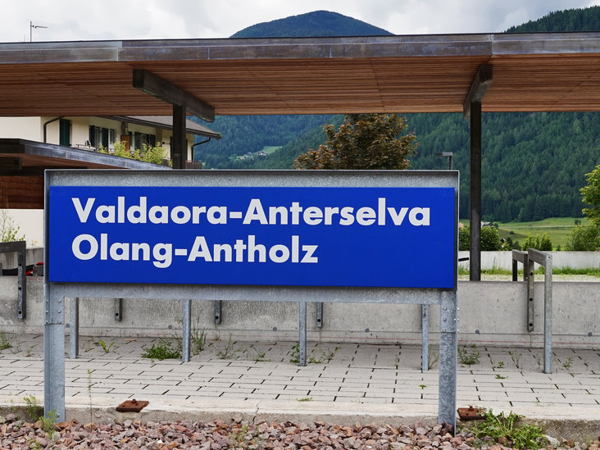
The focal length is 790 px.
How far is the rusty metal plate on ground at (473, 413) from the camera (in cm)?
485.5
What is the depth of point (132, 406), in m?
5.02
